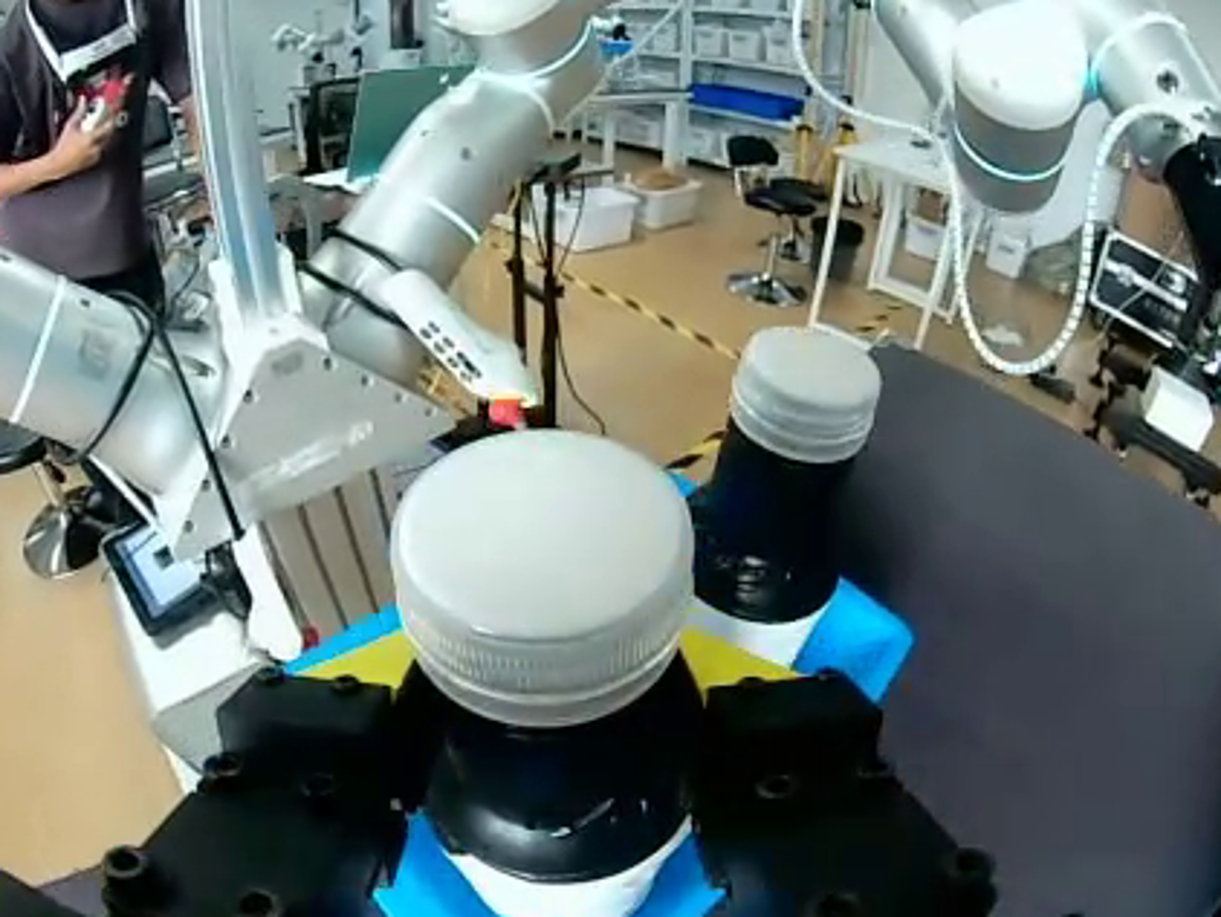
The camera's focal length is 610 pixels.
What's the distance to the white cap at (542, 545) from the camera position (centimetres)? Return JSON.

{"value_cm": 7.7}

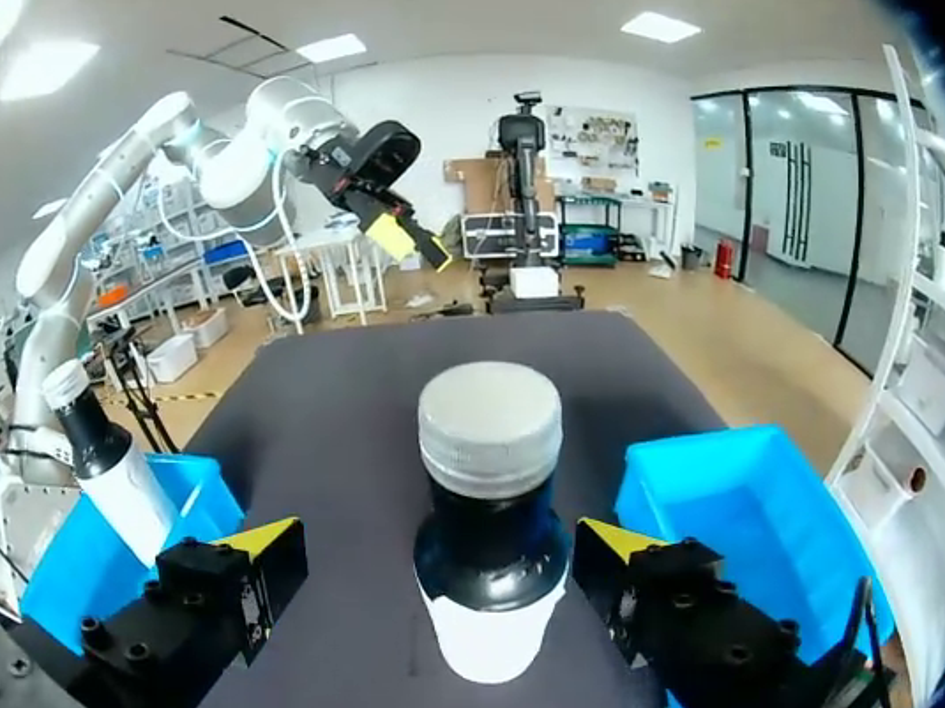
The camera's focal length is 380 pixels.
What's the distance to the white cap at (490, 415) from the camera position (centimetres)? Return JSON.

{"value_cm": 9.6}

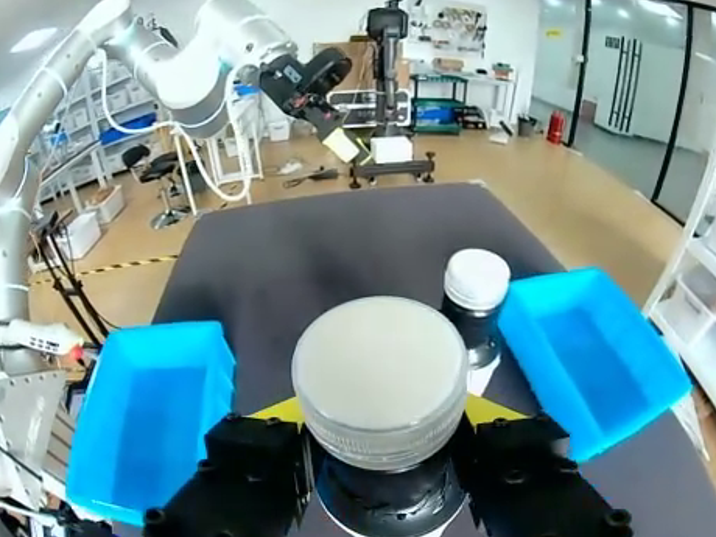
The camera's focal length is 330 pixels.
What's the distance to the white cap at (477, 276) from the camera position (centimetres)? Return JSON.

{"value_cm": 19.7}

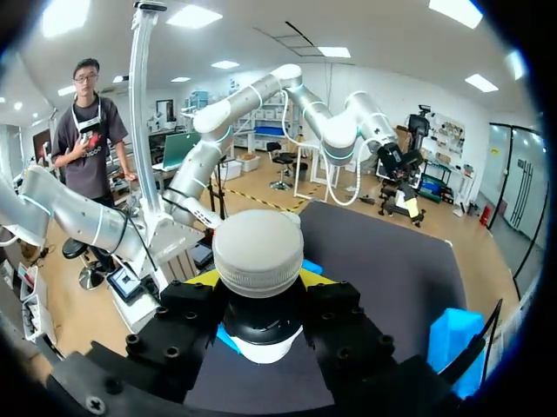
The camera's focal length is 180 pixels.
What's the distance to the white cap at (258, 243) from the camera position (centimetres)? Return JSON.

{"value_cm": 7.8}

